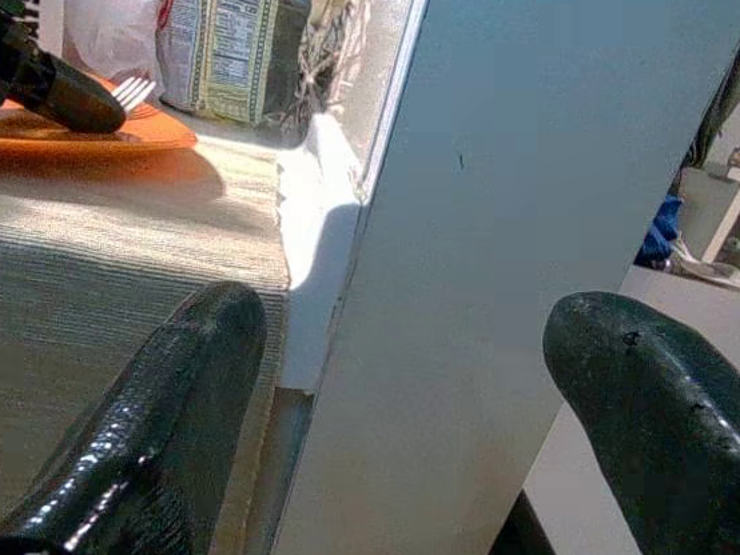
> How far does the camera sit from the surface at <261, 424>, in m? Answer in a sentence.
From where the picture was taken, the surface at <261, 424> is about 0.190 metres away.
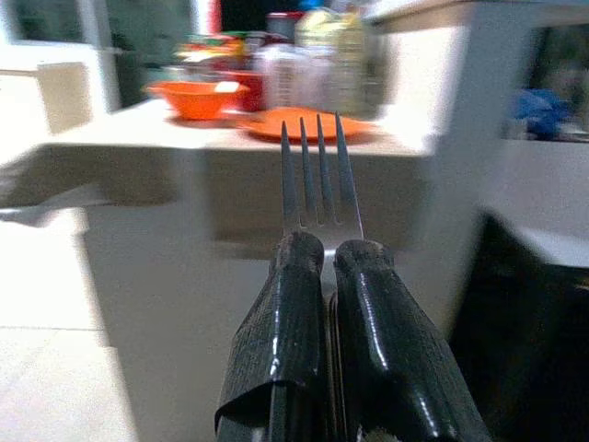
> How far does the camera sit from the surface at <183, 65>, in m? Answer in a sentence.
From where the picture was taken, the surface at <183, 65> is about 0.888 metres away.
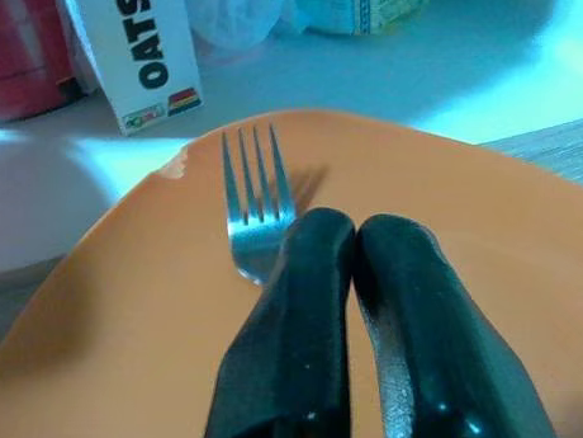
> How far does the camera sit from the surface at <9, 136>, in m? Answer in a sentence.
From where the picture was taken, the surface at <9, 136> is about 0.264 metres away.
